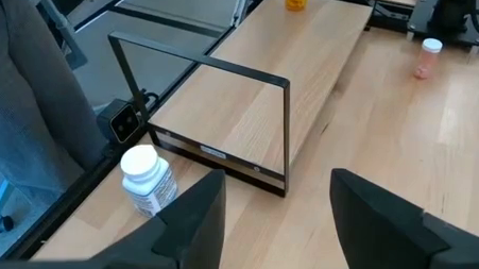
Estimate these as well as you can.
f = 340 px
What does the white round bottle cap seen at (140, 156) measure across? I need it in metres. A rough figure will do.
0.04 metres.
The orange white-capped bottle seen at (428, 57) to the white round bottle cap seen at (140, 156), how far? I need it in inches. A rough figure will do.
17 inches.
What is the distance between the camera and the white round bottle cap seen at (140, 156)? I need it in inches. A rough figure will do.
15 inches.
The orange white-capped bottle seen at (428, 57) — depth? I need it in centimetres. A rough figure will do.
52 centimetres.
